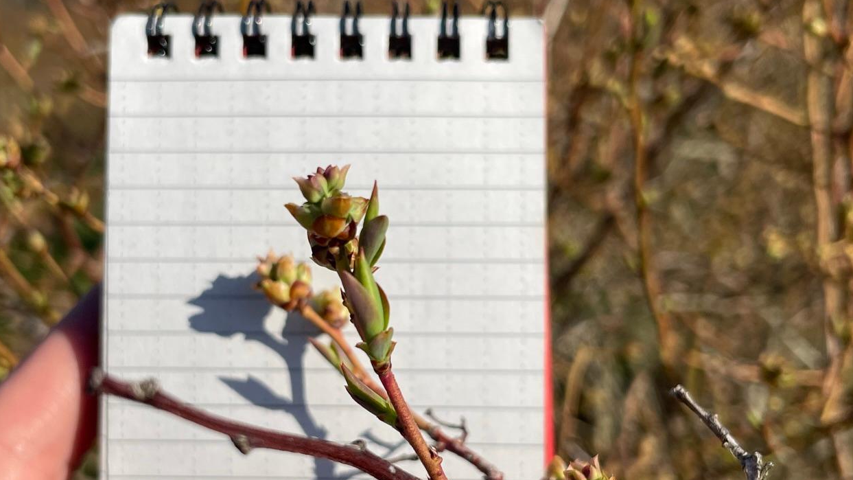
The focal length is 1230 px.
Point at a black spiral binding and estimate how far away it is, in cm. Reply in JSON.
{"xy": [343, 29], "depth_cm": 22.2}
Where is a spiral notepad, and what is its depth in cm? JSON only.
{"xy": [210, 339], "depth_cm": 22.2}
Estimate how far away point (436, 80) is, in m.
0.222
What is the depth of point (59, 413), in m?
0.240
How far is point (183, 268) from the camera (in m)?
0.224
